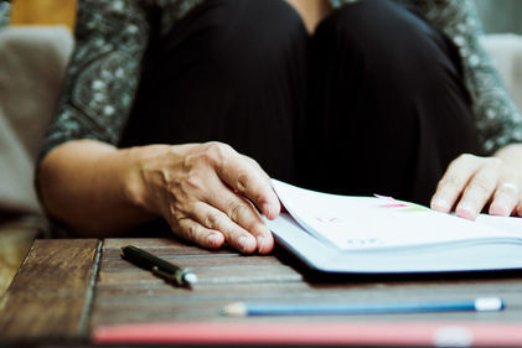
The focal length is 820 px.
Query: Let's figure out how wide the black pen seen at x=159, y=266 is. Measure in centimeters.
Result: Around 1.2 cm.
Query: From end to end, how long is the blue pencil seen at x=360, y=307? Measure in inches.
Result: Around 7.0 in.
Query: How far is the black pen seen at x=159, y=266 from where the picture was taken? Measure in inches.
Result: Around 23.4 in.
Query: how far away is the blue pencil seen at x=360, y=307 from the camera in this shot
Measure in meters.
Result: Around 0.523 m.
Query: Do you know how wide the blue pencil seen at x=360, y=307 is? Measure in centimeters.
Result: Around 0.7 cm.
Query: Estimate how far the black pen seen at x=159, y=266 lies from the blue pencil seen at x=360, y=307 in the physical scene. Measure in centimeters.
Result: Around 15.9 cm.
